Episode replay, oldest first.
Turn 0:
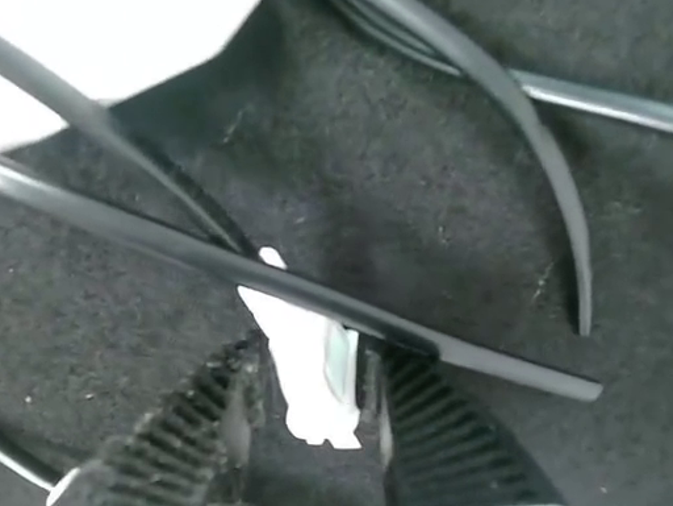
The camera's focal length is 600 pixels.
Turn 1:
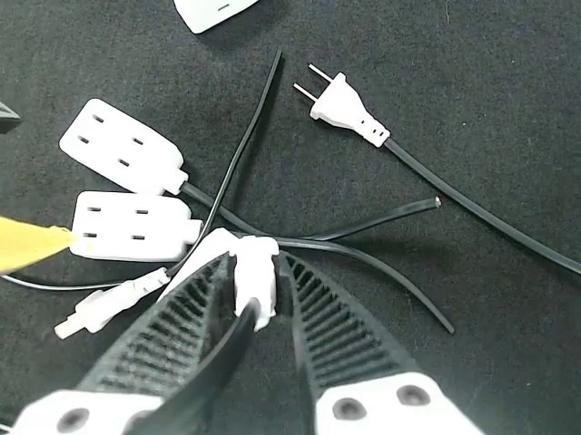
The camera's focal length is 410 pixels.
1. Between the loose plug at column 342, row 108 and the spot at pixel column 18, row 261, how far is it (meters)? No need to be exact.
0.15 metres.
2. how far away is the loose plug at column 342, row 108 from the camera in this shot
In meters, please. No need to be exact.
0.20 metres.
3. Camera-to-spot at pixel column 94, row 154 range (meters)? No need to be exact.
0.19 metres.
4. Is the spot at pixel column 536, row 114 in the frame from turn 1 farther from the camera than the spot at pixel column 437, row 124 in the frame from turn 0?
Yes.
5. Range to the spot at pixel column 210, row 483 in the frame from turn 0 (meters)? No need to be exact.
0.09 metres.
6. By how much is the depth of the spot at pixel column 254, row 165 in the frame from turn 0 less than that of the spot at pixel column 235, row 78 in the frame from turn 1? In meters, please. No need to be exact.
0.10 metres.
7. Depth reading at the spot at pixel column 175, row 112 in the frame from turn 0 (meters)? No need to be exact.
0.11 metres.
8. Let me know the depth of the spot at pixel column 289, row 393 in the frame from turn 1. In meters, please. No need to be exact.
0.18 metres.
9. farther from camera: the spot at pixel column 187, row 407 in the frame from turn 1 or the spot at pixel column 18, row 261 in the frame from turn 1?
The spot at pixel column 18, row 261 in the frame from turn 1.
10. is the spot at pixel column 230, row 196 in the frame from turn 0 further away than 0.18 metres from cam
No.
